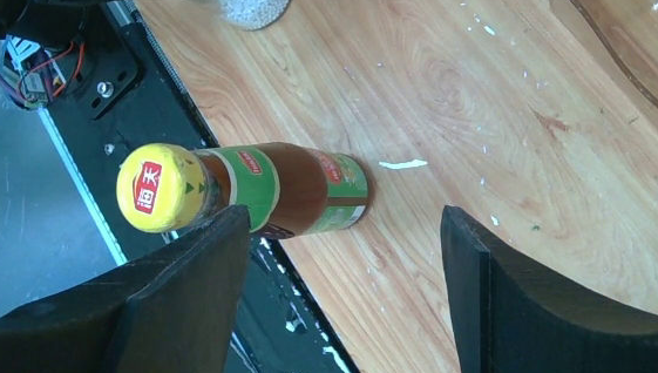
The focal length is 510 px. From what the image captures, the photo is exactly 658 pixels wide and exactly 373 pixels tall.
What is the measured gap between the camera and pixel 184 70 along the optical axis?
1.388 ft

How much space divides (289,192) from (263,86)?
0.169 m

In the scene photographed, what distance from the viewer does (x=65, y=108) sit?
1.541 feet

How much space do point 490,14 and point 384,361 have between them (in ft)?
0.804

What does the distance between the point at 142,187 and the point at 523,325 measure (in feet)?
0.504

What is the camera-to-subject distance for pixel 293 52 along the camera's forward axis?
0.382 m

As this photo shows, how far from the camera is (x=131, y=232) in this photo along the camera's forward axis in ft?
1.427

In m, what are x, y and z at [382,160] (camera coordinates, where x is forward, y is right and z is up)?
(0.352, 0.038, 0.019)

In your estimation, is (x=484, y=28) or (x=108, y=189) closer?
(x=484, y=28)

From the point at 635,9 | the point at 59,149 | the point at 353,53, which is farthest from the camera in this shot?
the point at 59,149

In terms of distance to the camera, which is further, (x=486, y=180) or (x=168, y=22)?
(x=168, y=22)

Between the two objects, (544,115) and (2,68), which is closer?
(544,115)

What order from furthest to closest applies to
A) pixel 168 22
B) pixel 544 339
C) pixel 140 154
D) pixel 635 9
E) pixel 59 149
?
pixel 59 149
pixel 168 22
pixel 635 9
pixel 140 154
pixel 544 339

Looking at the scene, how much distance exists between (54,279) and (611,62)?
18.65 inches

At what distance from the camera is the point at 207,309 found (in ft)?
0.369

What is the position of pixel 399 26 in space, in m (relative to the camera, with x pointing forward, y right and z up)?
(0.348, 0.050, 0.113)

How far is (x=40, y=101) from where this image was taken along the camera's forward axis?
0.476m

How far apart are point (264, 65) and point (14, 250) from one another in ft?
0.997

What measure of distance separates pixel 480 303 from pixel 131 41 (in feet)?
1.400

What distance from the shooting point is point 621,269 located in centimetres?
29.1

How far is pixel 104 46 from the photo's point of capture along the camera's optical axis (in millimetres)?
446

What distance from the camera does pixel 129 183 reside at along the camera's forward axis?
19.4 centimetres

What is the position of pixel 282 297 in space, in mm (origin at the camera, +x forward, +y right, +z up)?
(384, -34, -82)
